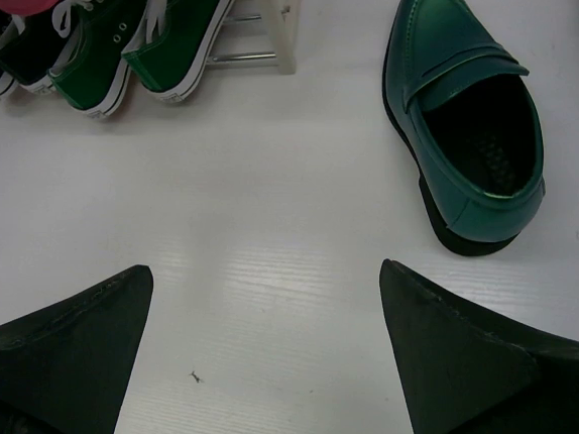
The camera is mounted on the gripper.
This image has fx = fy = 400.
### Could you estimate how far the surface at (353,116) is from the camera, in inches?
~17.1 inches

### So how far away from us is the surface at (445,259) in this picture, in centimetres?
~36.8 centimetres

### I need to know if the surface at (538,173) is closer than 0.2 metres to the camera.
Nope

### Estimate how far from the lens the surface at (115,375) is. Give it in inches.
~4.5 inches

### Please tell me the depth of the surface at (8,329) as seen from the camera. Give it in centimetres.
~8.5 centimetres

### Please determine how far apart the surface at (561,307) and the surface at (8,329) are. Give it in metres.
~0.386 metres

